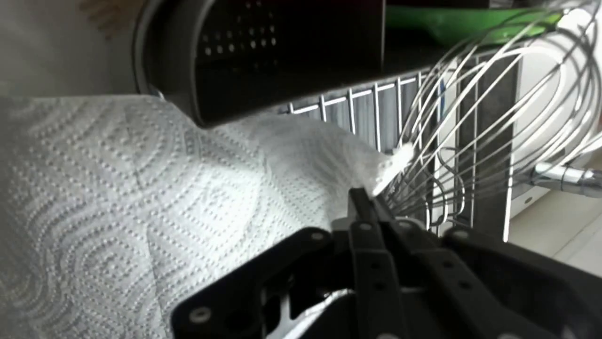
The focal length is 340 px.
Operator: Say how much deeper the surface at (74, 52) sits than the surface at (469, 305). Report lengths in centimeters. A rough figure will do. Digits only.
Robot: 14
Operator: the surface at (383, 180) vs the surface at (137, 13), which is further away
Robot: surface at (137, 13)
Operator: What's the additional depth of the surface at (1, 76) compared with the surface at (573, 303)? Report lengths in centimeters. A rough figure will do. Digits only.
Robot: 11
Operator: Estimate how far the surface at (345, 202) lies from the surface at (383, 180) in the physical scene. Report lengths in centimeters. A rough figure will do. Digits only.
Robot: 2
Operator: What depth does the camera see the surface at (345, 202) at? Report lengths in centimeters. A rough figure will do. Digits only.
Robot: 18
